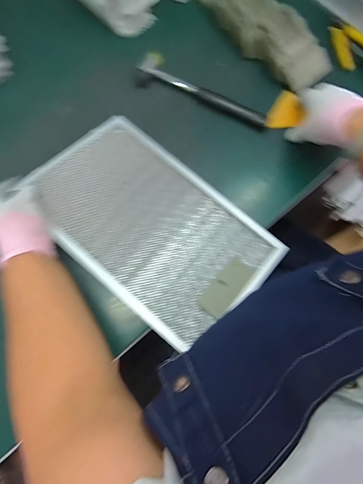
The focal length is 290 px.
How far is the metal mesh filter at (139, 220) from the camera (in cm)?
41.1
